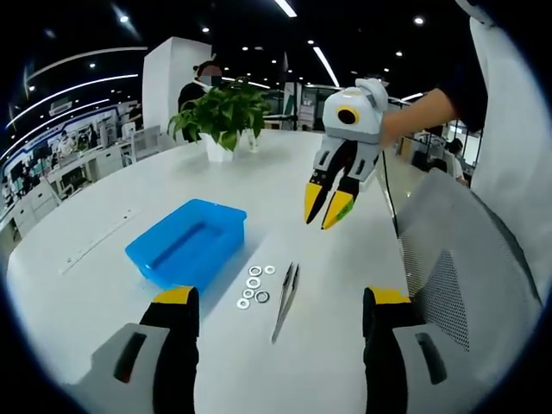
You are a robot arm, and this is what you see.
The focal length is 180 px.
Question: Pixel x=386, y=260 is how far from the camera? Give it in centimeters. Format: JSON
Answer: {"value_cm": 26.0}

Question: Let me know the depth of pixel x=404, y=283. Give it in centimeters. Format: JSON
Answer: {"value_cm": 21.5}

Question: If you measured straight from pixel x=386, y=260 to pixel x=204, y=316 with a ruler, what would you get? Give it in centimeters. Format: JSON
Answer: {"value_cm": 28.5}

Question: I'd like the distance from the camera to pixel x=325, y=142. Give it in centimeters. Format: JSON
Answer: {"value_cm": 24.0}

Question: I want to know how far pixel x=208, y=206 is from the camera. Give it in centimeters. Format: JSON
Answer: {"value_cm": 30.6}

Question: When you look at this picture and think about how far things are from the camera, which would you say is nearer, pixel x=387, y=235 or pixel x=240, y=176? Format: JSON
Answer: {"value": "pixel x=387, y=235"}

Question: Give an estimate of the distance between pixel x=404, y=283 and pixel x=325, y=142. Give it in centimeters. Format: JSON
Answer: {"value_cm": 24.5}

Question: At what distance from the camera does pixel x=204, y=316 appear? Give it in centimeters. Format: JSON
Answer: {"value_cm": 17.6}

